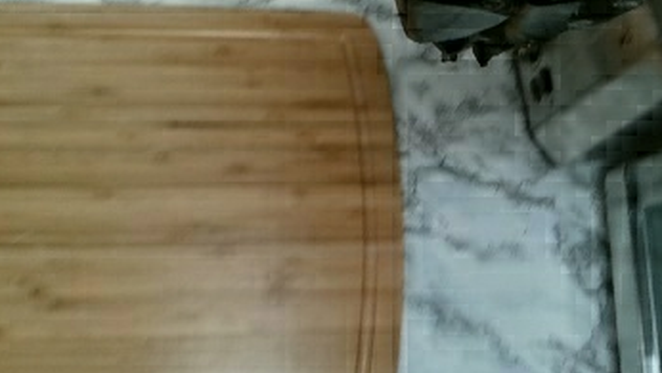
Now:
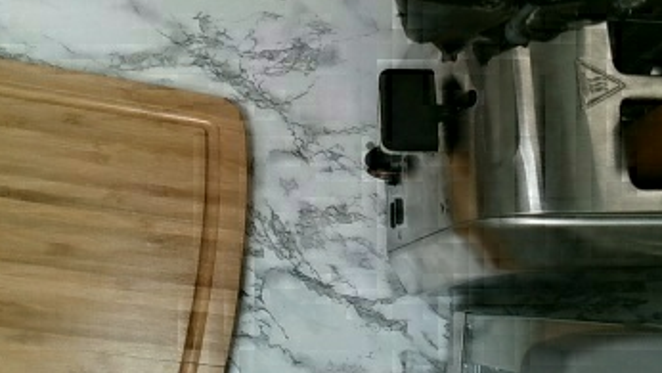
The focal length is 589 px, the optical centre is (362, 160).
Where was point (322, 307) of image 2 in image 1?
[473, 194]
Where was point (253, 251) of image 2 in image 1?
[401, 153]
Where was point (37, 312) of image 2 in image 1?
[228, 226]
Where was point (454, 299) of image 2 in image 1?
[593, 165]
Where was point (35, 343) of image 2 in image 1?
[232, 253]
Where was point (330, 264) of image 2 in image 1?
[473, 154]
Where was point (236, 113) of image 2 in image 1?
[364, 27]
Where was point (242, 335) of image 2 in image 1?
[407, 229]
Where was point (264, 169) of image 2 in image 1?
[397, 76]
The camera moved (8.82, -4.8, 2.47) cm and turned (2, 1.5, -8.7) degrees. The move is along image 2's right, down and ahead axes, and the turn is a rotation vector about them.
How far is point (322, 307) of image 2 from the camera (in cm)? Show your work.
Same point in image 1: (473, 194)
Lens distortion: small
With the camera's turn undone = (473, 194) rotated by (-2, -1.5, 8.7) degrees = (450, 230)
Parallax in x = 450 - 322 = 128 px
Pixels from centre = 450 - 362 = 88 px
Depth = (focal length · move right - pixels from centre · move ahead) / parallax = (589 · 8.82 - 88 · 2.47) / 128 = (5194.98 - 217.36) / 128 = 4977.62 / 128 = 38.9 cm
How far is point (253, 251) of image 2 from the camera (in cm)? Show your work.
Same point in image 1: (401, 153)
Lens distortion: small
With the camera's turn undone = (401, 153) rotated by (-2, -1.5, 8.7) degrees = (385, 178)
Parallax in x = 385 - 253 = 132 px
Pixels from centre = 385 - 362 = 23 px
Depth = (focal length · move right - pixels from centre · move ahead) / parallax = (589 · 8.82 - 23 · 2.47) / 132 = (5194.98 - 56.81) / 132 = 5138.17 / 132 = 38.9 cm
